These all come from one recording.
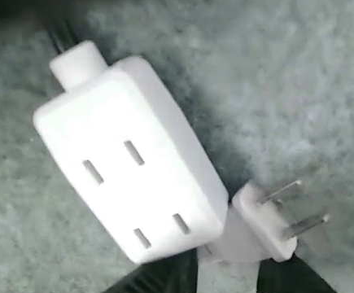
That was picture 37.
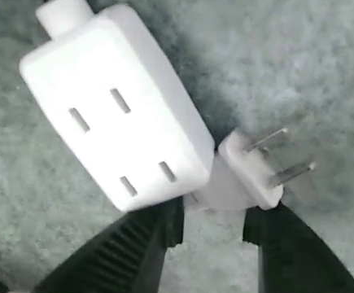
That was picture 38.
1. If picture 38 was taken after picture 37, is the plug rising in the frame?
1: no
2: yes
2
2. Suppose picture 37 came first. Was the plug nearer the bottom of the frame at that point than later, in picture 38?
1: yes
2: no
1
